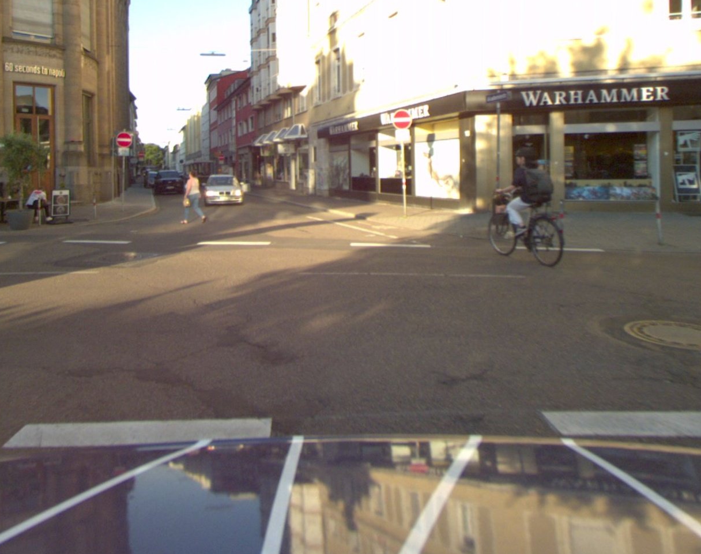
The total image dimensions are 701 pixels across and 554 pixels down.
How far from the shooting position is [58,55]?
67.1 ft

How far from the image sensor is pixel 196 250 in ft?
33.7

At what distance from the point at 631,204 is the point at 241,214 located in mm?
12290

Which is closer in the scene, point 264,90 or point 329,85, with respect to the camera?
point 329,85

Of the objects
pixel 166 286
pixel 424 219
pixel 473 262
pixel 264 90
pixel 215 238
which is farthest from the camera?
pixel 264 90

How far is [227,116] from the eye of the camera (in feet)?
200

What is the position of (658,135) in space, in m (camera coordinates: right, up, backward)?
(8.22, 3.93, -14.70)

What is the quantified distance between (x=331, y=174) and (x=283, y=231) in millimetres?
14913

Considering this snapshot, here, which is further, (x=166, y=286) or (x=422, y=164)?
(x=422, y=164)

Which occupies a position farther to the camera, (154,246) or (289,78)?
(289,78)

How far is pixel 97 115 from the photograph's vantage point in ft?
79.1

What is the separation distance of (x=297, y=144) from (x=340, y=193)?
34.0 ft

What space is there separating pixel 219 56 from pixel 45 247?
1861 cm

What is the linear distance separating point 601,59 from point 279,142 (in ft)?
80.7

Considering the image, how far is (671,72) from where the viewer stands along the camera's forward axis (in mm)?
14298

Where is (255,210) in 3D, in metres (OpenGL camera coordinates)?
(-4.05, 2.75, -21.08)

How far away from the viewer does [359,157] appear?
2468cm

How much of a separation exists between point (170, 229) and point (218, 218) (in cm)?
366

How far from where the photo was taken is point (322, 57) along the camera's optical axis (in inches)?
1078

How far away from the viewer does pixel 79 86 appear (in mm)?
21215

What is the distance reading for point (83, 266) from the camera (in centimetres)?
864

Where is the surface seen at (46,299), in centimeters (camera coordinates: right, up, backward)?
(-395, -29, -656)

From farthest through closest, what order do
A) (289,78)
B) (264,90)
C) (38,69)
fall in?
(264,90) → (289,78) → (38,69)
